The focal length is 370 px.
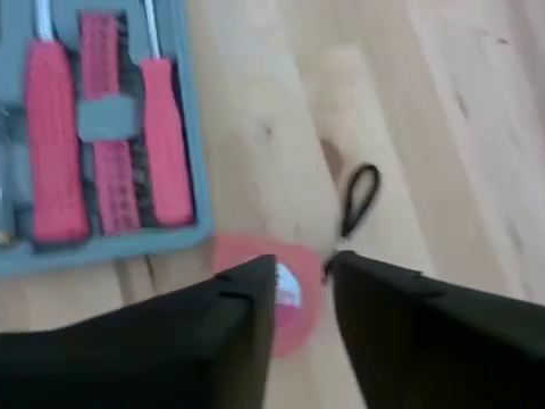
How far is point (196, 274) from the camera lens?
202 mm

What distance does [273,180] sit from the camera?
0.216m

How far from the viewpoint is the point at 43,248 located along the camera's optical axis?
177 mm

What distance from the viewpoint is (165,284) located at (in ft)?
0.650

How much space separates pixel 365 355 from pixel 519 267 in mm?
198

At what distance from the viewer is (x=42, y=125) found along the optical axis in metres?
0.186

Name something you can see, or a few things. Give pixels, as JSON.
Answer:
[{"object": "small red tape measure", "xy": [283, 298]}]

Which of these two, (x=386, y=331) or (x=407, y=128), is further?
(x=407, y=128)

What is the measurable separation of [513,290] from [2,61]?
1.056 ft

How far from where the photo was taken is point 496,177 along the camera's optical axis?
0.238 meters

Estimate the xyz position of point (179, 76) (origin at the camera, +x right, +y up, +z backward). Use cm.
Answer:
(-5.0, 6.8, -19.6)

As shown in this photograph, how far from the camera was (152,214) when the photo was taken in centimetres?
18.7

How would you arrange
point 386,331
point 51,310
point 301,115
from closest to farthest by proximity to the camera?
1. point 386,331
2. point 51,310
3. point 301,115

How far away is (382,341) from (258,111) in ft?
0.564

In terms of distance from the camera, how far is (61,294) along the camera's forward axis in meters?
0.190

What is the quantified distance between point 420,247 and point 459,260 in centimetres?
2.6

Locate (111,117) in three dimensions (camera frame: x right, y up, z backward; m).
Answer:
(-0.084, 0.045, -0.190)

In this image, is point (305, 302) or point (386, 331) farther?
point (305, 302)
